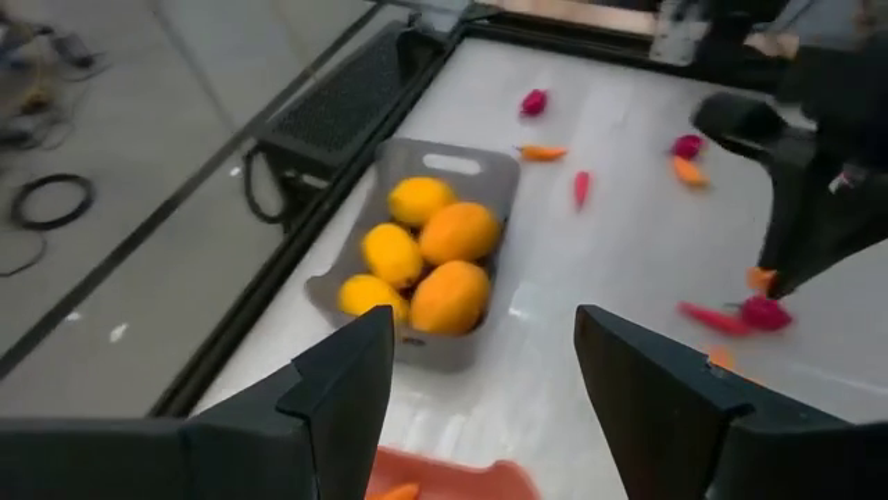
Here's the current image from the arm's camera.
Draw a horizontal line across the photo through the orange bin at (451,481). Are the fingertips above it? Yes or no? Yes
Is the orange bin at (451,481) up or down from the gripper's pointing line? Down
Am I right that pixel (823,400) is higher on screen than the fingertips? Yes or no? No
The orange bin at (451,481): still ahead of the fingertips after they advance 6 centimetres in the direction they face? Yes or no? Yes
